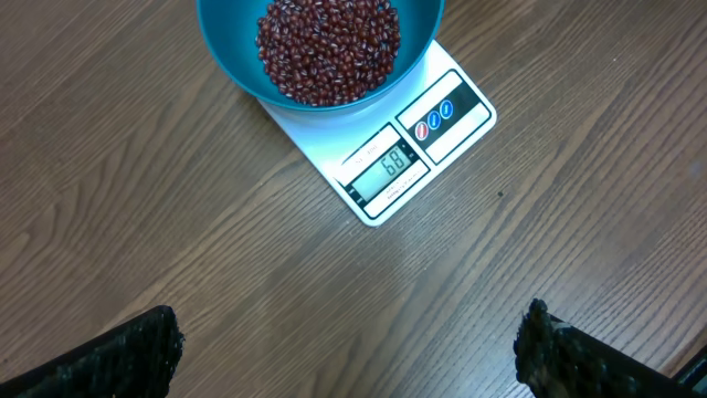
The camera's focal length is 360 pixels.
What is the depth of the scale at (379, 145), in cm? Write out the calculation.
Physical size ≈ 15.3 cm
Edge pixels: (317, 167), (449, 54)
Size in the image = √((449 - 317)² + (167 - 54)²) = 174 px
Distance = focal length × physical size / size in the image = 360 × 15.3 / 174 = 31.7 cm
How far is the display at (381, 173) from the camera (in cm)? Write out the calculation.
Physical size ≈ 5.2 cm
Edge pixels: (359, 193), (404, 154)
Size in the image = √((404 - 359)² + (193 - 154)²) = 60 px
Distance = focal length × physical size / size in the image = 360 × 5.2 / 60 = 31.2 cm
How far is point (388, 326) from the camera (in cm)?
31.8
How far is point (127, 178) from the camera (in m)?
0.343
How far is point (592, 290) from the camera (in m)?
0.312
